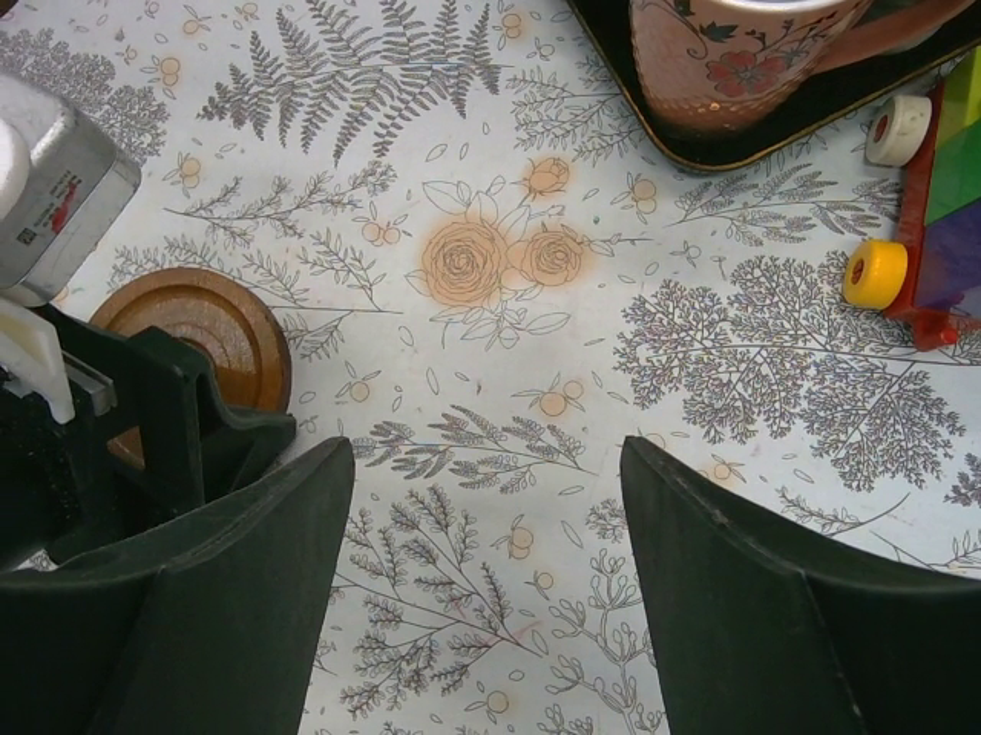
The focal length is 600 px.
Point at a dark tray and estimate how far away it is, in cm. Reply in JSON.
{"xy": [830, 95], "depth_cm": 24.4}
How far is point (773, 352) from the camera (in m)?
0.257
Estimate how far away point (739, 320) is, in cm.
26.1
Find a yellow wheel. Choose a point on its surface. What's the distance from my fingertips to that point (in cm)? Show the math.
Where the fingertips would meet: pixel (485, 451), depth ≈ 14.9 cm
Yellow wheel: pixel (877, 267), depth ≈ 23.3 cm
Ahead = object depth - fingertip depth = 23.3 - 14.9 = 8.4 cm
Right of the fingertips ≈ 15.2 cm
Down from the fingertips ≈ -6.1 cm
Total distance = √(ahead² + right² + down²) = √(8.4² + 15.2² + (-6.1)²) = 18.4 cm
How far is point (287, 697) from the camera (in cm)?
10.3
